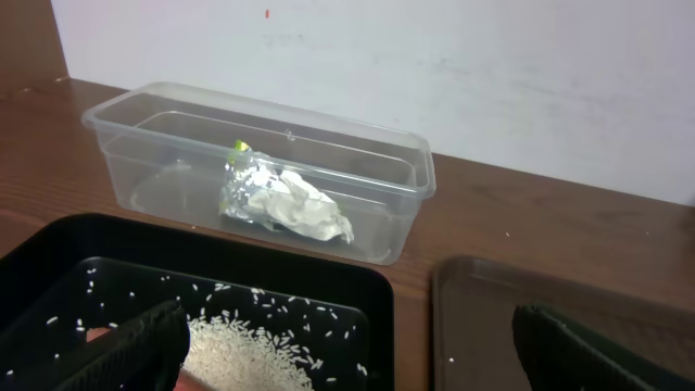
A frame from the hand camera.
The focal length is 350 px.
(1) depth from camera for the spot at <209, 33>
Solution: Around 22.2in
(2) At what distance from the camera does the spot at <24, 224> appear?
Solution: Around 12.7in
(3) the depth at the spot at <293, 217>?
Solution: Around 13.2in
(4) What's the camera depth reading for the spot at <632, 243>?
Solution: Around 18.8in
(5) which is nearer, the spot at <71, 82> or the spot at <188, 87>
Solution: The spot at <188, 87>
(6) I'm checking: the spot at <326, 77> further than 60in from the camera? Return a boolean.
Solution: False
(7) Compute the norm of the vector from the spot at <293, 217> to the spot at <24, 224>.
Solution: Around 9.8in
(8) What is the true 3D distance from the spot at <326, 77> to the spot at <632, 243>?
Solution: Around 20.0in
